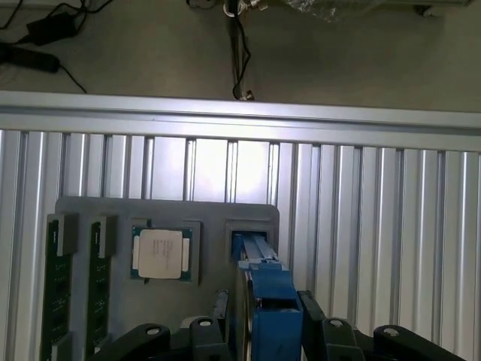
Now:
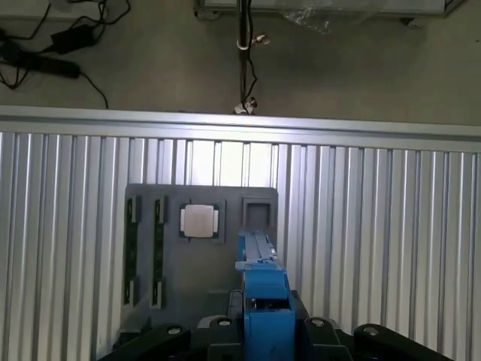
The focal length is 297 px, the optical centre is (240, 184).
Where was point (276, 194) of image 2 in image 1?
[277, 213]
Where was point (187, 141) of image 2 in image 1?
[146, 137]
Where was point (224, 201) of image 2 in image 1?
[199, 225]
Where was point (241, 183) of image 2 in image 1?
[225, 198]
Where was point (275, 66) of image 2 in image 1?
[275, 60]
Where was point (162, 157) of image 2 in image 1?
[110, 160]
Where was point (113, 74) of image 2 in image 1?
[96, 68]
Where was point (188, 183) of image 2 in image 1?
[147, 196]
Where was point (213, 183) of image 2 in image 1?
[184, 198]
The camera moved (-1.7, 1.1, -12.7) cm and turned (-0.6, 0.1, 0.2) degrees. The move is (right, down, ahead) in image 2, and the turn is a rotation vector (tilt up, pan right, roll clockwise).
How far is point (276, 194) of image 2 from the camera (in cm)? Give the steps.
Match in image 1: (277, 213)
Lens distortion: small
Corrected for the turn = (277, 213) rotated by (0.6, -0.1, -0.2) degrees = (277, 210)
Disparity in y = 210 - 194 = 16 px
Pixels from centre = 210 - 184 = 26 px
Depth = (focal length · move down - pixels from centre · move ahead) / disparity = (297 · 1.1 - 26 · (-12.7)) / 16 = (326.7 - (-330.2)) / 16 = 656.9 / 16 = 41.1 cm
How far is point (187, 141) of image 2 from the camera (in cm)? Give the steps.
Match in image 1: (146, 137)
Lens distortion: small
Corrected for the turn = (146, 137) rotated by (0.6, -0.1, -0.2) degrees = (145, 134)
Disparity in x = 145 - 187 = -42 px
Pixels from centre = 145 - 240 = -95 px
Depth = (focal length · move right - pixels from centre · move ahead) / disparity = (297 · (-1.7) - (-95) · (-12.7)) / (-42) = (-504.9 - 1206.5) / (-42) = -1711.4 / (-42) = 40.7 cm
